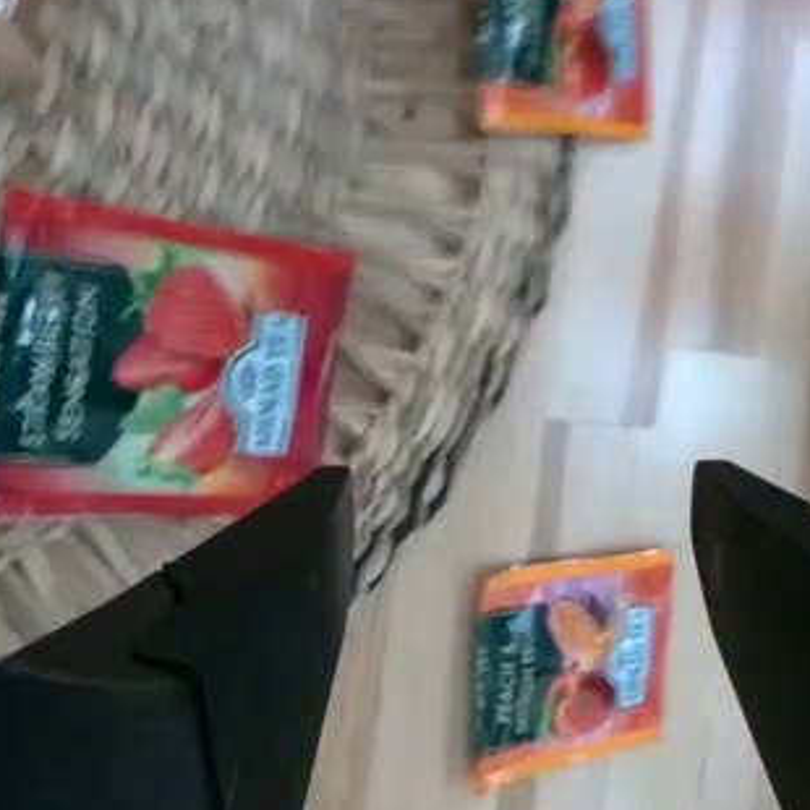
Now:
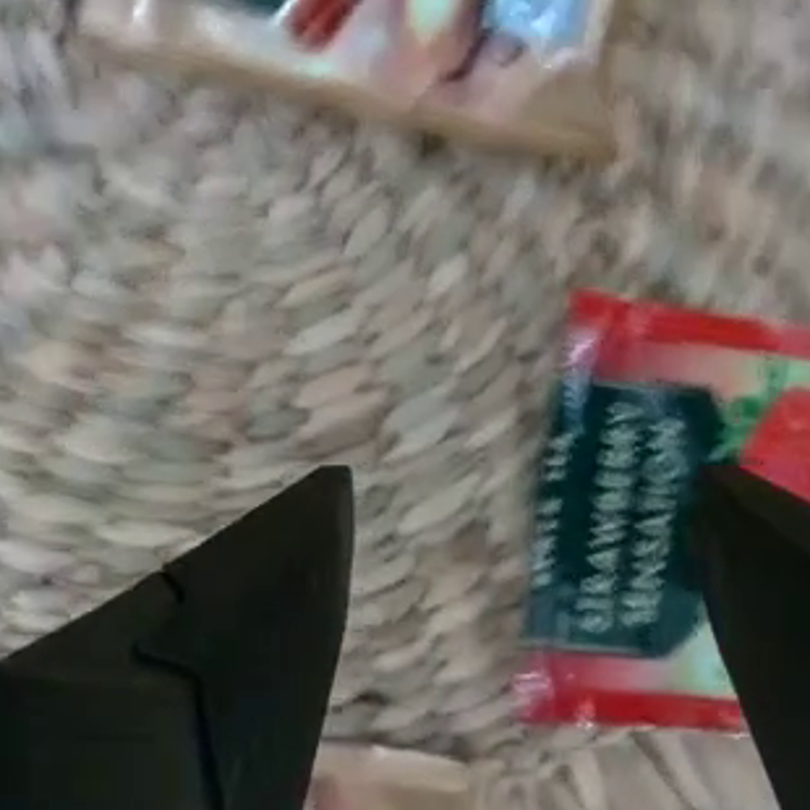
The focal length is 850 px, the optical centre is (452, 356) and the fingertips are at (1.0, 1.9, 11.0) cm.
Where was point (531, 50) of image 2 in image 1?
out of view
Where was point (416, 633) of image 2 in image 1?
out of view
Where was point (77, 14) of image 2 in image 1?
out of view
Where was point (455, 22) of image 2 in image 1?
out of view
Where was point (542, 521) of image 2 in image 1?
out of view
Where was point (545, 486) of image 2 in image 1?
out of view
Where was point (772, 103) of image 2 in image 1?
[166, 65]
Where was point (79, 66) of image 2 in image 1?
out of view
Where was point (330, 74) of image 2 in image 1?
out of view
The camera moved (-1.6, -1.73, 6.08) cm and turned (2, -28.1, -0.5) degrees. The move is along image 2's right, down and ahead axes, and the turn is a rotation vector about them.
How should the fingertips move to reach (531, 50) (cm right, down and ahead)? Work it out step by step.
In image 1: out of view, so can't triangulate
Depth ≈ 11.5 cm
Right of the camera = (x - centre x) * depth / focal length = (531 - 452) * 11.5 / 850 = 1.1 cm
Down from the camera = (y - centre y) * depth / focal length = (50 - 356) * 11.5 / 850 = -4.1 cm
From the fingertips = (right, down, depth) - fingertips = (1.1, -4.1, 11.5) - (1.0, 1.9, 11.0) = (0.1, -6.0, 0.5) cm
Between the fingers? no
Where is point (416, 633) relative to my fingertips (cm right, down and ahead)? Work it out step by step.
In image 1: out of view, so can't triangulate
Depth ≈ 13.0 cm
Right of the camera = (x - centre x) * depth / focal length = (416 - 452) * 13.0 / 850 = -0.6 cm
Down from the camera = (y - centre y) * depth / focal length = (633 - 356) * 13.0 / 850 = 4.2 cm
From the fingertips = (right, down, depth) - fingertips = (-0.6, 4.2, 13.0) - (1.0, 1.9, 11.0) = (-1.6, 2.3, 2.0) cm
Between the fingers? no
